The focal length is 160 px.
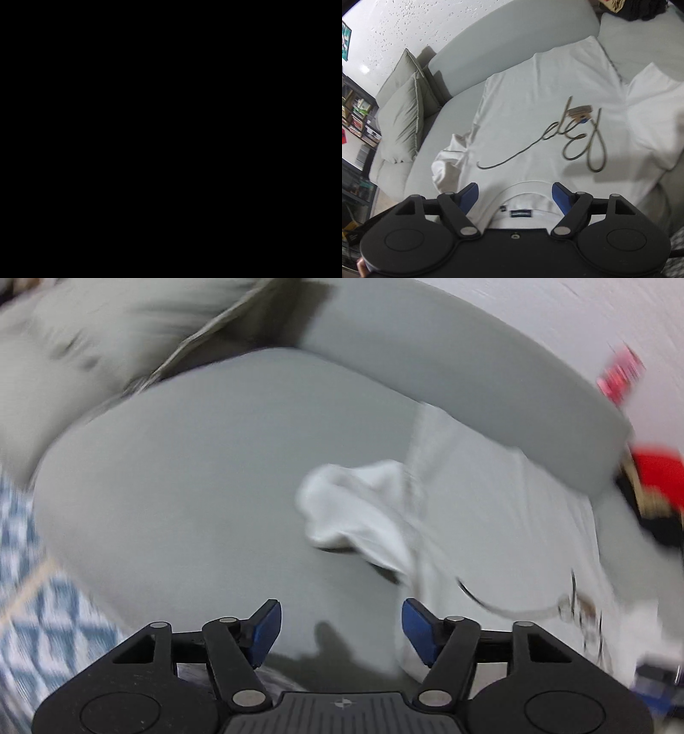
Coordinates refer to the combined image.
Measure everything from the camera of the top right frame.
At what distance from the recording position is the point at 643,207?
0.476ft

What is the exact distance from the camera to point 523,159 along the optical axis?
288mm

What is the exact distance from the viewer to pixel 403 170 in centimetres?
67.2

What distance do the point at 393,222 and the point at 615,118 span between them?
299 mm

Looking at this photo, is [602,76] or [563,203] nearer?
[563,203]

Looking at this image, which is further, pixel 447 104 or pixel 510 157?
pixel 447 104

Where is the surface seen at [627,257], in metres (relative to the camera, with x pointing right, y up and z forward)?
(0.038, -0.038, 0.035)

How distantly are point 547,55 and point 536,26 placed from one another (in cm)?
13.0

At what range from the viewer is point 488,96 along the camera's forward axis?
1.693 feet

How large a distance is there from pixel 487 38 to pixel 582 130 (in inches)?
21.68

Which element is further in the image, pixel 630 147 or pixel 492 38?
pixel 492 38

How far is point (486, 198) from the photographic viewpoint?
0.277 meters

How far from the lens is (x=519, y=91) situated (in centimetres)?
44.3

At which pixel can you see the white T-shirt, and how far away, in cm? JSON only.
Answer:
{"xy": [545, 120], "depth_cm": 32.2}

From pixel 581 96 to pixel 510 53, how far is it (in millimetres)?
387

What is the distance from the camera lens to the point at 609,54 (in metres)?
0.322

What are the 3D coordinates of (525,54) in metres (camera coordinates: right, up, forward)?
(0.033, 0.353, 0.526)

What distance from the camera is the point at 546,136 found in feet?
0.956
